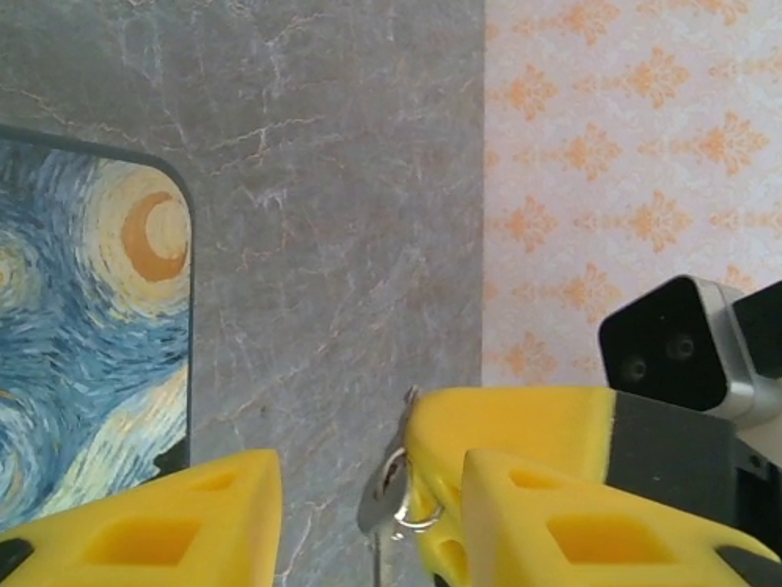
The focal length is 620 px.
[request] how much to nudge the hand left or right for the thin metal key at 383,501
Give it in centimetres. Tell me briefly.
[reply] From here, 0.3 cm to the right.
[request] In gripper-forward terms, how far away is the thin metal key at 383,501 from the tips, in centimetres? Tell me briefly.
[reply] Something like 2.1 cm.
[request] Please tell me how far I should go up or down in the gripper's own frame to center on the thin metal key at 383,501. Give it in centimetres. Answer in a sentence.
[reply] It's 2.8 cm down.
